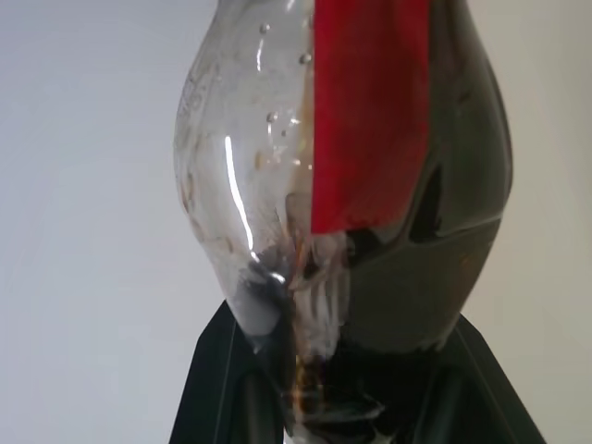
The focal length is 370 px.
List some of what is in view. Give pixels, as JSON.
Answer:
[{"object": "red label strip", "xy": [369, 111]}]

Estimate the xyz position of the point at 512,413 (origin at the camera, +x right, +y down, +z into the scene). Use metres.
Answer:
(0.036, 0.032, 0.060)

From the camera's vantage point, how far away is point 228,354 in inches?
2.58

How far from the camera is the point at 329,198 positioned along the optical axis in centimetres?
6.6

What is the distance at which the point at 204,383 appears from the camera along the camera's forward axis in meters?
0.061

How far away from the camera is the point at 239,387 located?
61mm

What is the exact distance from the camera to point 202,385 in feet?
0.199

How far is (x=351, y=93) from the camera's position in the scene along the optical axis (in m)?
0.064

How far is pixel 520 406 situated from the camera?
0.203 feet

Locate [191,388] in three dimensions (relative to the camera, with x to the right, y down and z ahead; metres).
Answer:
(-0.017, 0.027, 0.060)

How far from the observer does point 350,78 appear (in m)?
0.064
